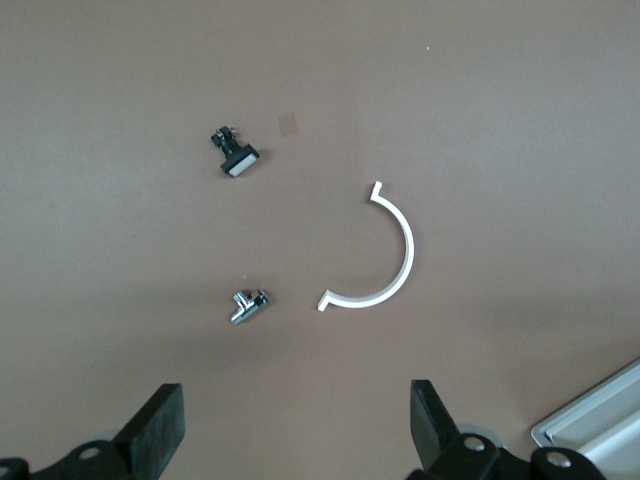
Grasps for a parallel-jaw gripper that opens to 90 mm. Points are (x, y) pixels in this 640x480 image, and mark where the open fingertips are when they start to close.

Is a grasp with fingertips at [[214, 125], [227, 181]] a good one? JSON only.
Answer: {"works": true}

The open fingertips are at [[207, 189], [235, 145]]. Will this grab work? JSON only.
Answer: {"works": false, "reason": "slips"}

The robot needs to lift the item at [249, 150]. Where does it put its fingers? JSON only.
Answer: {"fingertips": [[212, 175], [263, 136]]}

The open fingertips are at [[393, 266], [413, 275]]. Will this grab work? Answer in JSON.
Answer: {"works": true}

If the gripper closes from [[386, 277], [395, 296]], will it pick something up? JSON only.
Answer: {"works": true}

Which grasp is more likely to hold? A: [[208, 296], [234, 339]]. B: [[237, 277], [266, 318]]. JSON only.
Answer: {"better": "B", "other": "misses"}

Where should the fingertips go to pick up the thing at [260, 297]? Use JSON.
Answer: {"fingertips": [[234, 285], [257, 317]]}

